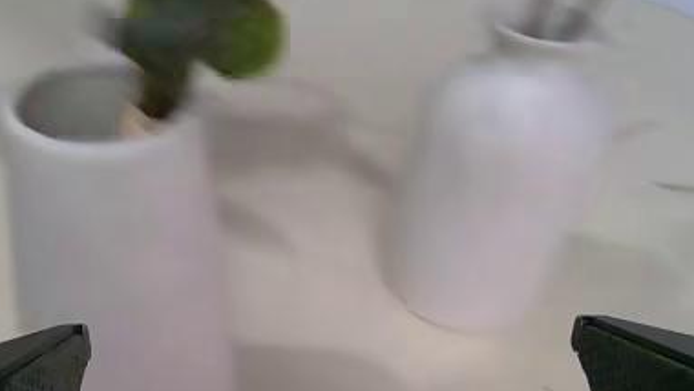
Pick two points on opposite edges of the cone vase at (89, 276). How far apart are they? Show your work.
True size ≈ 6.2 cm
Edges: (16, 284), (225, 263)
Size in the image = √((225 − 16)² + (284 − 263)²) = 210 px
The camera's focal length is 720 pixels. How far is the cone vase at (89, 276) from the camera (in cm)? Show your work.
Depth = focal length × true size / size in the image = 720 × 6.2 / 210 = 21.3 cm
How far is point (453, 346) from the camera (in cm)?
31.3
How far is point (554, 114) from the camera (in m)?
0.257
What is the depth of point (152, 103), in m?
0.191
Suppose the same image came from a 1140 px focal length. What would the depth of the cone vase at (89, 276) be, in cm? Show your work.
Depth = focal length × true size / size in the image = 1140 × 6.2 / 210 = 33.7 cm
